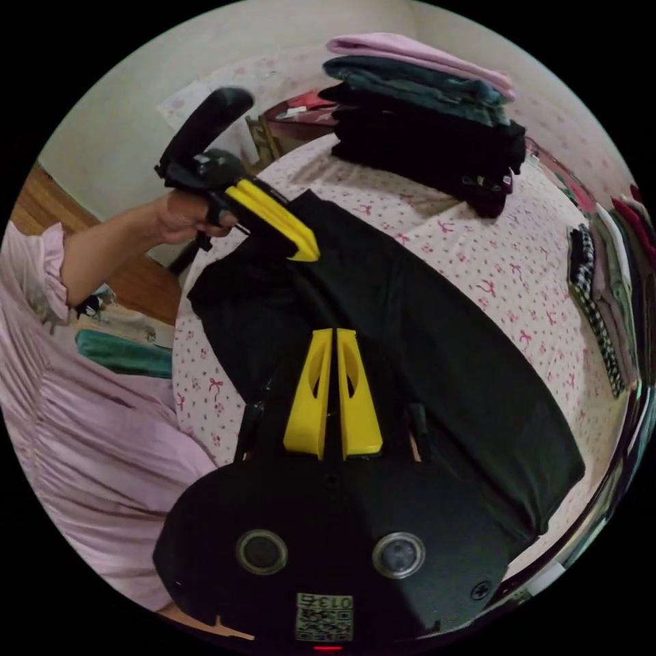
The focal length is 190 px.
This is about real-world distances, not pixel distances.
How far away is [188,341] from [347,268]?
30.6 centimetres

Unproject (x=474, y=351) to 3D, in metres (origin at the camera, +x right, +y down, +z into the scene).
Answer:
(0.200, 0.026, 0.211)

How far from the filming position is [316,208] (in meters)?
0.311

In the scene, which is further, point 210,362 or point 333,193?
point 333,193

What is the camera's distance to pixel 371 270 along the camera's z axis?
26.6 cm

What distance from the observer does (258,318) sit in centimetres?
26.8

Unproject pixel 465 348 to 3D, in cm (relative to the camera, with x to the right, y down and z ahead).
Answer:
(18.5, 2.1, 21.4)

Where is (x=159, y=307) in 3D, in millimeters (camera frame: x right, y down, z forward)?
(-1257, -191, 1112)

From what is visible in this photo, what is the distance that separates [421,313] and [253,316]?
23.9 centimetres

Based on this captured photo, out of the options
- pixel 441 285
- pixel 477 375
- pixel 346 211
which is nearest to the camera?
pixel 477 375

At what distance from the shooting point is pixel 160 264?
1.451m

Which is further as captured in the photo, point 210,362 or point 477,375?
point 210,362

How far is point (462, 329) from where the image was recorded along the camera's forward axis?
0.221m

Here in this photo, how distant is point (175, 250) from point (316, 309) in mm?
2080

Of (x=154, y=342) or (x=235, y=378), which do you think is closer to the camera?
(x=235, y=378)

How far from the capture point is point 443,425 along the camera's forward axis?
194mm

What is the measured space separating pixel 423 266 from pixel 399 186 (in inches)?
8.40

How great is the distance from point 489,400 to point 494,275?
0.199 meters

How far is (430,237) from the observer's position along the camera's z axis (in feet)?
0.883

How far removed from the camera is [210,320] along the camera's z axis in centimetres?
28.8

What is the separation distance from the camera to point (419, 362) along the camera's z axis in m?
0.221

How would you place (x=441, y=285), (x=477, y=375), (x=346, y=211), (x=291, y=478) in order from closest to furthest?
(x=291, y=478), (x=477, y=375), (x=441, y=285), (x=346, y=211)

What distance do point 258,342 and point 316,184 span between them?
0.361 m
